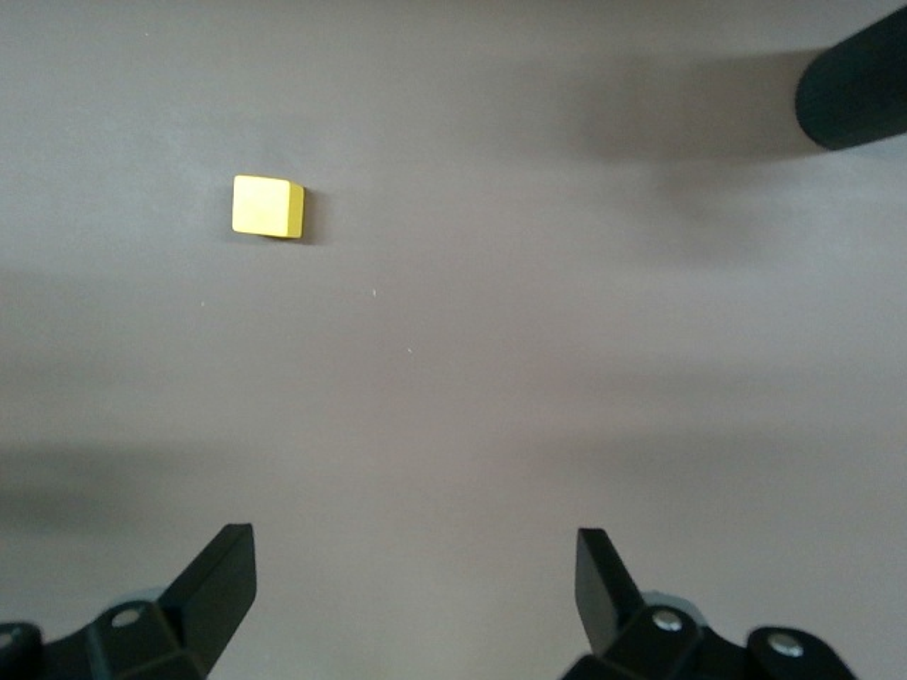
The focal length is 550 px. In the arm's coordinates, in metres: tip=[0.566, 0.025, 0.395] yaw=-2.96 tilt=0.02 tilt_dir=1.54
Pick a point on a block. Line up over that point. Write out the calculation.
Block: at (267, 208)
Spot straight below the gripper: (444, 348)
Gap right in the image ~ -0.153 m
Gap up in the image ~ 0.135 m
Image right, in the arm's axes = (cos(yaw), sin(yaw)) = (cos(-2.96), sin(-2.96)) = (-0.984, -0.181)
Image up, in the arm's axes = (-sin(yaw), cos(yaw)) = (0.181, -0.984)
Move = gap right * image right + gap up * image up = -0.153 * (-0.984, -0.181) + 0.135 * (0.181, -0.984) = (0.175, -0.105) m
Target = tip + move = (0.566, 0.025) + (0.175, -0.105) = (0.741, -0.080) m
Distance to move = sqrt(0.175**2 + (-0.105)**2) = 0.204 m
Lined up before moving (within 0.02 m)? 0.204 >= 0.02, so no
